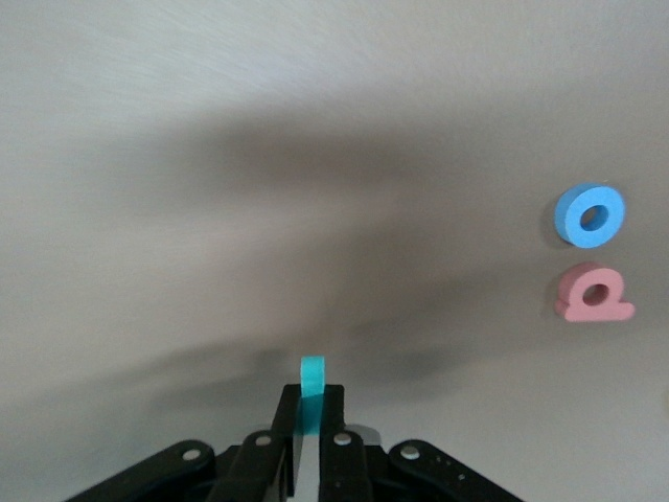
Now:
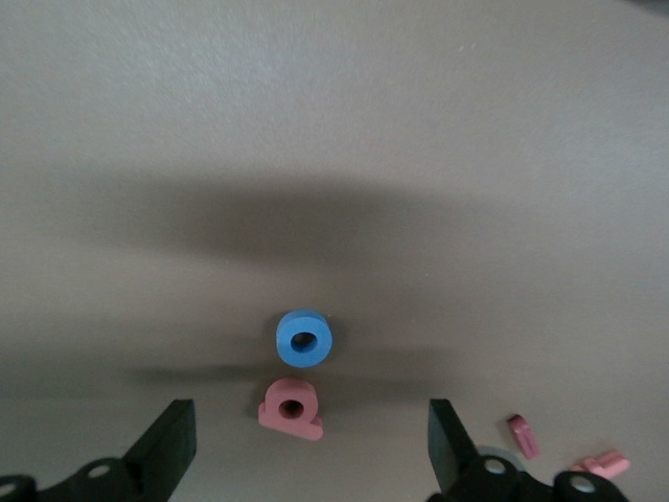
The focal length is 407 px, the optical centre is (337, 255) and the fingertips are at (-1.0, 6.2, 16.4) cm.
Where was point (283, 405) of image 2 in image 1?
[587, 292]
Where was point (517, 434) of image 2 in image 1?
out of view
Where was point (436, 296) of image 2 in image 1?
out of view
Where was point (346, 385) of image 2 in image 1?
[645, 249]
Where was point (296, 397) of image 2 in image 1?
[597, 280]
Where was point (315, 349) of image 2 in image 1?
[608, 220]
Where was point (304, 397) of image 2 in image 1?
[606, 277]
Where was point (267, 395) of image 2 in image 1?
[562, 291]
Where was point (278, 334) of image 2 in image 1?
[563, 220]
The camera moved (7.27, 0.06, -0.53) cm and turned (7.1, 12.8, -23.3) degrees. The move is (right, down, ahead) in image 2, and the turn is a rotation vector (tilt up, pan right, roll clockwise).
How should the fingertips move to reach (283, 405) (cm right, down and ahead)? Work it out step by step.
In image 1: (587, 292)
Lens distortion: small
Corrected for the turn = (587, 292) rotated by (-7.1, -12.8, 23.3) degrees = (442, 409)
Parallax in x = 442 - 283 = 159 px
Pixels from centre = 442 - 337 = 105 px
Depth = (focal length × move right - pixels from centre × move ahead) / parallax = (407 × 7.27 - 105 × (-0.53)) / 159 = (2958.89 - (-55.65)) / 159 = 3014.54 / 159 = 19.0 cm
Right of the camera = (x - centre x) × depth / focal length = (283 - 337) × 19.0 / 407 = -2.5 cm
Down from the camera = (y - centre y) × depth / focal length = (405 - 255) × 19.0 / 407 = 7.0 cm
From the fingertips = (right, down, depth) - fingertips = (-2.5, 7.0, 19.0) - (-1.0, 6.2, 16.4) = (-1.5, 0.8, 2.6) cm
Would the fingertips close on that exact spot? no
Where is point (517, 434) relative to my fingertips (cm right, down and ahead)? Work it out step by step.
In image 1: out of view, so can't triangulate
Depth by eye ≈ 21.8 cm
Right of the camera ≈ 9.8 cm
Down from the camera ≈ 9.7 cm
From the fingertips = (right, down, depth) - fingertips = (9.8, 9.7, 21.8) - (-1.0, 6.2, 16.4) = (10.8, 3.5, 5.4) cm
Would the fingertips close on that exact spot? no
